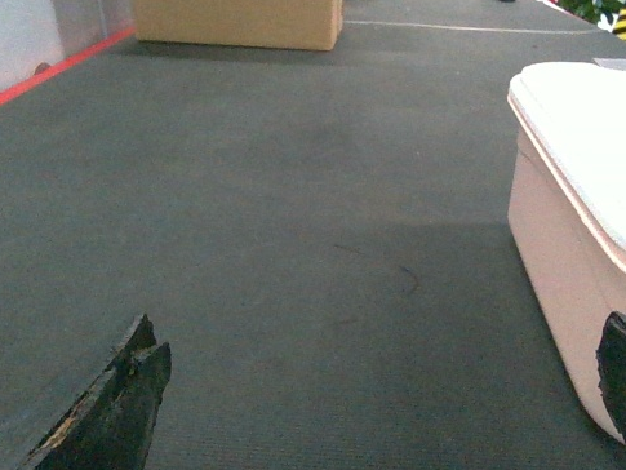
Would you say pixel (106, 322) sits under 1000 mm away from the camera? Yes
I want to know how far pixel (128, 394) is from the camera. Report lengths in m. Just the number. 0.088
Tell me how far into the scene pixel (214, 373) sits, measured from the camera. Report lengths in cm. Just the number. 37.3
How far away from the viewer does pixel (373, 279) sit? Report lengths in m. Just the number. 0.462
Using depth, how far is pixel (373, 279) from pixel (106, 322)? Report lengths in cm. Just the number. 22.2
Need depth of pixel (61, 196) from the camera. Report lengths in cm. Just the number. 58.9
